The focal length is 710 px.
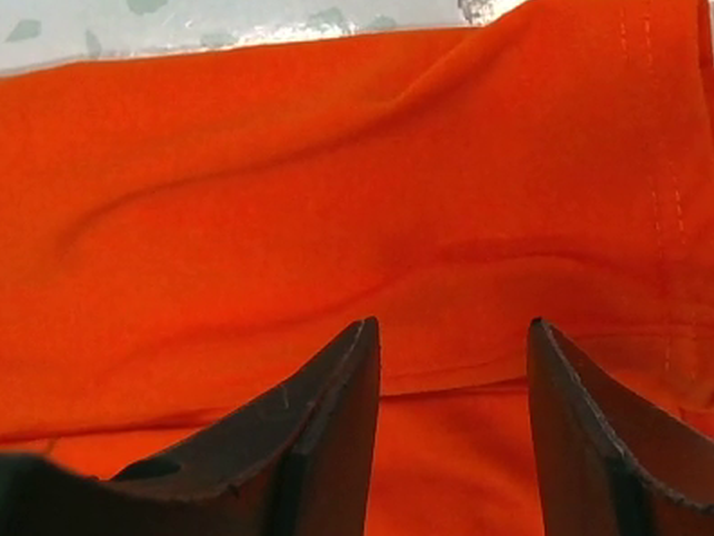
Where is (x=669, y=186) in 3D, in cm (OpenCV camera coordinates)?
(8.1, -2.1, 17.4)

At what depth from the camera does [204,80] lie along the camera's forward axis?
21.2cm

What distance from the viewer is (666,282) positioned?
0.180 meters

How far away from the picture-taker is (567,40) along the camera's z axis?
0.550 ft

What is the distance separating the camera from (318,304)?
219 mm

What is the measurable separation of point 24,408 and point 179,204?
0.101 m

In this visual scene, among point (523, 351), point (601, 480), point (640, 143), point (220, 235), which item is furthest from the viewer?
point (220, 235)

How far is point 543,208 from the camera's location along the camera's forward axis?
19.0 centimetres

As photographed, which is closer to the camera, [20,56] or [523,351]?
[523,351]

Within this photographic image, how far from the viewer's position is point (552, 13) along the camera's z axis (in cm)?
16.7

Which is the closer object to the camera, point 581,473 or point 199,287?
point 581,473

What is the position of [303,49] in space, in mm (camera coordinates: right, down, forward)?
(-15, -62, 204)

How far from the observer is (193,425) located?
245mm

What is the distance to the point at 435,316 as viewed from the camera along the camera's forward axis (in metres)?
0.205

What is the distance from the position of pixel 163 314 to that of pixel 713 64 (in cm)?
17.9

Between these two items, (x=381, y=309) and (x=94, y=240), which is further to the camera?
(x=94, y=240)

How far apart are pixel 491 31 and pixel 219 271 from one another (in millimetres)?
110

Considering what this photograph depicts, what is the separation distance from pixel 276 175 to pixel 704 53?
0.120m

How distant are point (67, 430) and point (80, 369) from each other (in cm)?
2.4

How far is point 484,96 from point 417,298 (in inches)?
2.39

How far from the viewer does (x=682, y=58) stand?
0.509 ft

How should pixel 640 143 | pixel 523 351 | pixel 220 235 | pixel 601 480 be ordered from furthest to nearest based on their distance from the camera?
1. pixel 220 235
2. pixel 523 351
3. pixel 640 143
4. pixel 601 480

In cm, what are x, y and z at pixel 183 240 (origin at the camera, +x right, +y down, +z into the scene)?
(-5.2, -0.8, 22.6)
